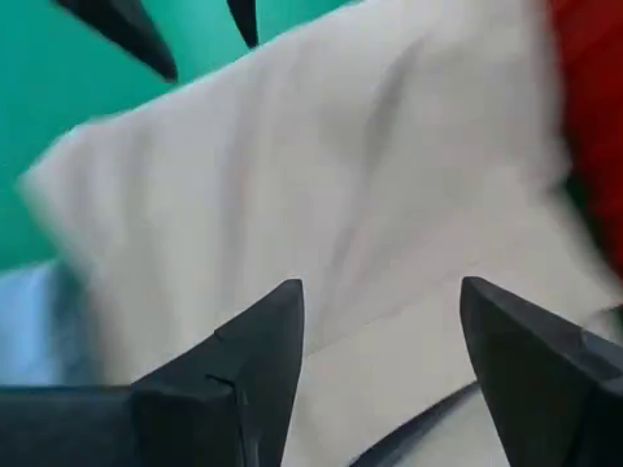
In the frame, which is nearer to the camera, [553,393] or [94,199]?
[553,393]

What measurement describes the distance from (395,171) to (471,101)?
2.74 inches

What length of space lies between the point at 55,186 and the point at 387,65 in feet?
0.673

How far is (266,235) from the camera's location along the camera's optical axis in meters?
0.251

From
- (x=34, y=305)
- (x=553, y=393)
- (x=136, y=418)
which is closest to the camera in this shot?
(x=136, y=418)

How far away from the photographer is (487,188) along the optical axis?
0.891ft

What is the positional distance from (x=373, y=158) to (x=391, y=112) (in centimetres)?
3.1

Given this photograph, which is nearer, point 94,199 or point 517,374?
point 517,374

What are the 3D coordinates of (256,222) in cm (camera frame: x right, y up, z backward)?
(-3.2, 0.7, -25.2)

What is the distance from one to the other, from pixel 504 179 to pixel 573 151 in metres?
0.053

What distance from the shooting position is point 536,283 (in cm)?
26.0

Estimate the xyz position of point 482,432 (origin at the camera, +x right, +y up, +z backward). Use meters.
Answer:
(0.106, -0.124, -0.253)

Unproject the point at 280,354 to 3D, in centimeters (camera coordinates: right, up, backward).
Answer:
(-0.6, -2.3, -8.1)

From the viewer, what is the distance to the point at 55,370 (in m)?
0.202

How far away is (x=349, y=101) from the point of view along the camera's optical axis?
25.3 cm

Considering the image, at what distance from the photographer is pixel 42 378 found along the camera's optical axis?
197 millimetres

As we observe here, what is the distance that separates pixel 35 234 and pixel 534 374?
0.844ft

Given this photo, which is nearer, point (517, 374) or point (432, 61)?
point (517, 374)

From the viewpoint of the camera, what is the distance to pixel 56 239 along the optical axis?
241mm

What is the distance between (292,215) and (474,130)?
131mm

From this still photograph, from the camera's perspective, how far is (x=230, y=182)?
0.255 meters

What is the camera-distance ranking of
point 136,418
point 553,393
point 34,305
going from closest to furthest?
point 136,418
point 553,393
point 34,305

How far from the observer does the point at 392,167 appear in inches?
10.10
